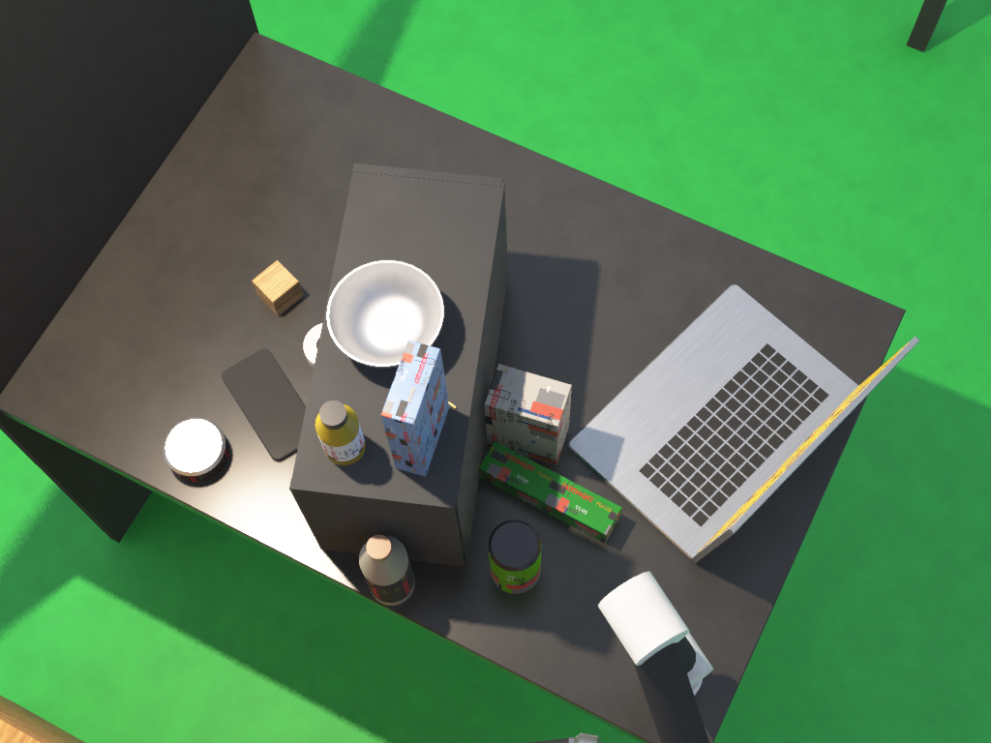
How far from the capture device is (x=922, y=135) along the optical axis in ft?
9.326

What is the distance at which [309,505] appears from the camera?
1.654 metres

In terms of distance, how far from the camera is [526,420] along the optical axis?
1751 mm

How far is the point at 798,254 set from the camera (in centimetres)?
274.2

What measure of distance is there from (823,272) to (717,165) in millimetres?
313

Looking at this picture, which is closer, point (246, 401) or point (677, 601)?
point (677, 601)

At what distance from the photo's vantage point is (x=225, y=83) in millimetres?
2133

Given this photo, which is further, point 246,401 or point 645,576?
point 246,401

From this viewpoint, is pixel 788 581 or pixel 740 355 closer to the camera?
pixel 740 355

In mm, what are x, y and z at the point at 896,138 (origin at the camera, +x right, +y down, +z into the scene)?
(826, -479, 2841)

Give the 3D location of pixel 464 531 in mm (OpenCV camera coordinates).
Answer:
(-39, 201, 1731)

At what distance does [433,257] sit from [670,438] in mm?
423

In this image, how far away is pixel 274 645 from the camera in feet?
8.080

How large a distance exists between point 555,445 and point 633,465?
12.6 centimetres

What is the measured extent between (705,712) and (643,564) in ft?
0.672

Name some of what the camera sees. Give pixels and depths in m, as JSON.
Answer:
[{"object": "block", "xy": [278, 287], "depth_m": 1.939}]

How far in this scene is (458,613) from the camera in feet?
5.902

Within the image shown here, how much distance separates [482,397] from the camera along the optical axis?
70.14 inches
